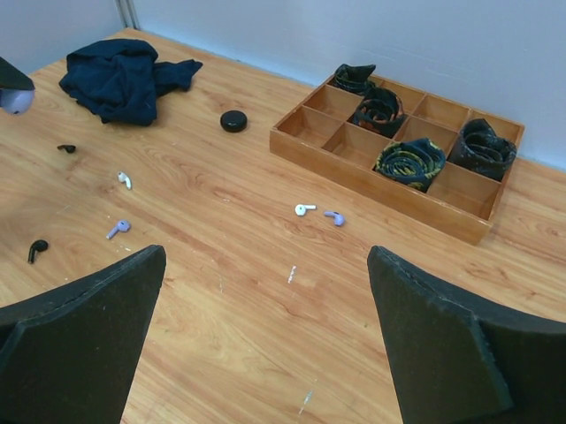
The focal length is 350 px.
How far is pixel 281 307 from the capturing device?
410mm

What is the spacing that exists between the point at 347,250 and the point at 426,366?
37.5 cm

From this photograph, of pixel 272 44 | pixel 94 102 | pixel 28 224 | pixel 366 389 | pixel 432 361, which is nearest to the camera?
pixel 432 361

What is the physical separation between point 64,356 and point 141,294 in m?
0.045

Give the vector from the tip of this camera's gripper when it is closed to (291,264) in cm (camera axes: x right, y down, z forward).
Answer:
(2.1, 5.2, 29.9)

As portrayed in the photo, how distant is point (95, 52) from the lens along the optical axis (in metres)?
0.709

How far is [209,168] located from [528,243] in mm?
486

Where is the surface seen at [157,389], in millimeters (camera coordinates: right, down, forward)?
(-126, 184, 349)

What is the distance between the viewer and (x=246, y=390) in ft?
1.151

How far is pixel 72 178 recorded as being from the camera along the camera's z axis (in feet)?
1.764

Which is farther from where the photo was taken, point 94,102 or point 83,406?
point 94,102

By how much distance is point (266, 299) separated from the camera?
1.364 feet

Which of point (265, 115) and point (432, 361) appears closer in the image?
point (432, 361)

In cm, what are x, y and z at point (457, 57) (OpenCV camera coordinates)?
(30.2, -25.9, 58.0)

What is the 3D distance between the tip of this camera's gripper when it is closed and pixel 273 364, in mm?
264

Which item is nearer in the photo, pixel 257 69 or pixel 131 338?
pixel 131 338

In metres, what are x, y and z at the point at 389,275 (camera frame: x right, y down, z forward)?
(0.039, 0.024, 0.124)

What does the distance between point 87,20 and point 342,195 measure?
2.531 feet

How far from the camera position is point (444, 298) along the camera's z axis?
3.53 inches

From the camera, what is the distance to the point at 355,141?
0.578 metres

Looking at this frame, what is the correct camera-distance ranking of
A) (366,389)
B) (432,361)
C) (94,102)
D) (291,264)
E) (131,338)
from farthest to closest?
(94,102)
(291,264)
(366,389)
(131,338)
(432,361)

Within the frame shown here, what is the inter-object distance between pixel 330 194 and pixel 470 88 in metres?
0.331

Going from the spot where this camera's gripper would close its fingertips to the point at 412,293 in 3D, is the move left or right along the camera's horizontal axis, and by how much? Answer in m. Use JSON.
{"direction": "right", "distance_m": 0.046}

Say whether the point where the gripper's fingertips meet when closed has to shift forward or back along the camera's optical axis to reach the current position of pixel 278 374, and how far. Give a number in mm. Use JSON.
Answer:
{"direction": "forward", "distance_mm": 212}

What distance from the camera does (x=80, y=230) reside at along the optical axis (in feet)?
1.559

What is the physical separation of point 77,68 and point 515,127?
0.809 metres

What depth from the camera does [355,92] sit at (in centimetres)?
63.1
